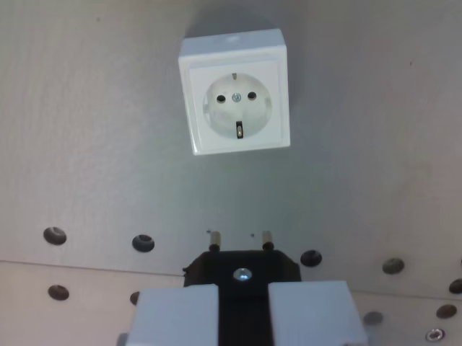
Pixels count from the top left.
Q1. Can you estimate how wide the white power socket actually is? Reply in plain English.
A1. I'd say 5.9 cm.

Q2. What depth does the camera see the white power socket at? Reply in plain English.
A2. It's 26.1 cm away.

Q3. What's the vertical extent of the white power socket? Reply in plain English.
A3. It stands 5.1 cm high.

